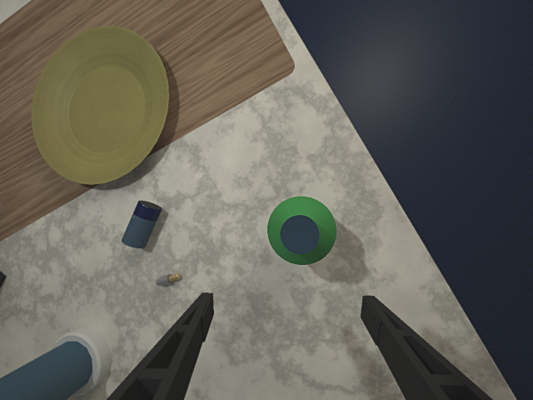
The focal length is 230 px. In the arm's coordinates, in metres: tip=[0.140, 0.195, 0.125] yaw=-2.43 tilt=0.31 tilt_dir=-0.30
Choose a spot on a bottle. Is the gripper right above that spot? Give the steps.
Bottle: at (301, 230)
Going straight down, the gripper lands at: (296, 261)
Offset right in the picture ≈ 0.005 m
Offset up in the picture ≈ 0.032 m
Picture right, in the arm's axes = (cos(yaw), sin(yaw)) = (cos(-2.43), sin(-2.43)) = (-0.757, -0.653)
Picture up, in the arm's axes = (-sin(yaw), cos(yaw)) = (0.653, -0.757)
Move = offset right × picture right + offset up × picture up = 0.005 × (-0.757, -0.653) + 0.032 × (0.653, -0.757) = (0.017, -0.027) m
Goal = tip + move = (0.140, 0.195) + (0.017, -0.027) = (0.157, 0.168) m
Distance to move = √(0.017² + (-0.027)²) = 0.032 m
Lined up (within 0.02 m)? 0.032 ≥ 0.02, so no
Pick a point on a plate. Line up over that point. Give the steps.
Plate: at (100, 105)
Going straight down, the gripper lands at: (296, 261)
Offset right in the picture ≈ -0.321 m
Offset up in the picture ≈ 0.212 m
Picture right, in the arm's axes = (cos(yaw), sin(yaw)) = (cos(-2.43), sin(-2.43)) = (-0.757, -0.653)
Picture up, in the arm's axes = (-sin(yaw), cos(yaw)) = (0.653, -0.757)
Move = offset right × picture right + offset up × picture up = -0.321 × (-0.757, -0.653) + 0.212 × (0.653, -0.757) = (0.381, 0.049) m
Goal = tip + move = (0.140, 0.195) + (0.381, 0.049) = (0.521, 0.244) m
Distance to move = √(0.381² + 0.049²) = 0.384 m
Lined up before moving (within 0.02 m)? 0.384 ≥ 0.02, so no
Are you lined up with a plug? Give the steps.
Plug: at (166, 279)
Going straight down, the gripper lands at: (296, 261)
Offset right in the picture ≈ -0.186 m
Offset up in the picture ≈ -0.053 m
Picture right, in the arm's axes = (cos(yaw), sin(yaw)) = (cos(-2.43), sin(-2.43)) = (-0.757, -0.653)
Picture up, in the arm's axes = (-sin(yaw), cos(yaw)) = (0.653, -0.757)
Move = offset right × picture right + offset up × picture up = -0.186 × (-0.757, -0.653) + (-0.053) × (0.653, -0.757) = (0.106, 0.162) m
Goal = tip + move = (0.140, 0.195) + (0.106, 0.162) = (0.246, 0.357) m
Distance to move = √(0.106² + 0.162²) = 0.194 m
Lined up (within 0.02 m)? 0.194 ≥ 0.02, so no
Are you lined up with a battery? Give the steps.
Battery: at (141, 224)
Going straight down, the gripper lands at: (296, 261)
Offset right in the picture ≈ -0.217 m
Offset up in the picture ≈ 0.024 m
Picture right, in the arm's axes = (cos(yaw), sin(yaw)) = (cos(-2.43), sin(-2.43)) = (-0.757, -0.653)
Picture up, in the arm's axes = (-sin(yaw), cos(yaw)) = (0.653, -0.757)
Move = offset right × picture right + offset up × picture up = -0.217 × (-0.757, -0.653) + 0.024 × (0.653, -0.757) = (0.180, 0.124) m
Goal = tip + move = (0.140, 0.195) + (0.180, 0.124) = (0.320, 0.319) m
Distance to move = √(0.180² + 0.124²) = 0.219 m
Lined up (within 0.02 m)? 0.219 ≥ 0.02, so no
